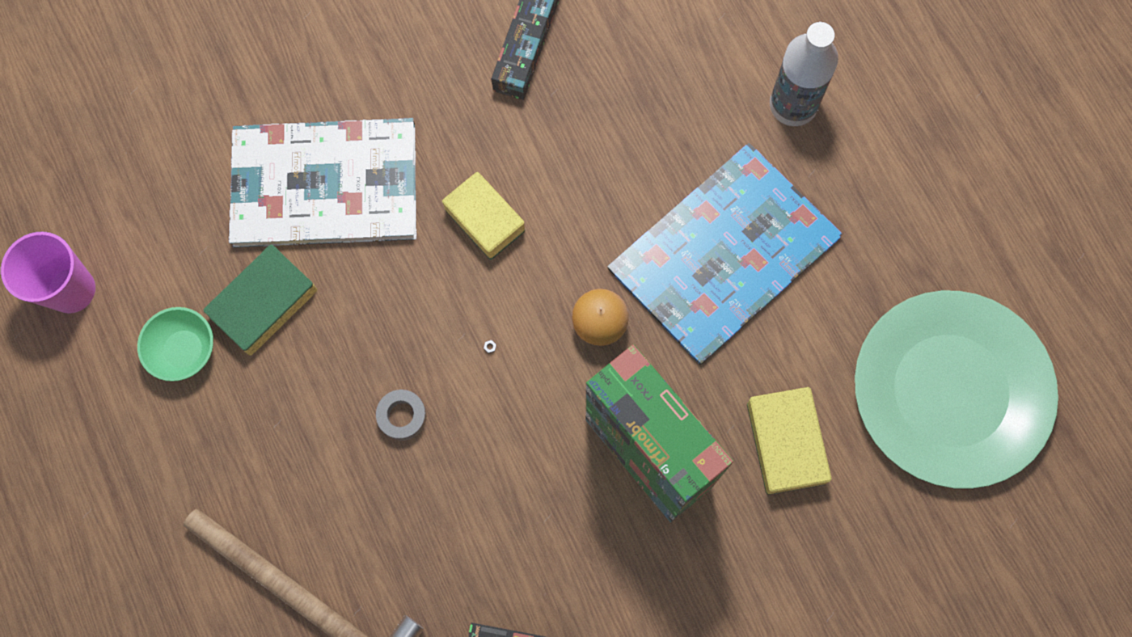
lens-to-pixel (90,305) distance (m) = 1.51
the bowl near (175,343) z distance from camera (m) = 1.49
the cup near (47,272) range from camera (m) = 1.50
the book near (323,183) camera distance (m) = 1.52
camera depth of the sponge near (260,300) (m) = 1.47
pixel (318,170) observed depth (m) = 1.53
estimated depth of pixel (478,137) (m) = 1.56
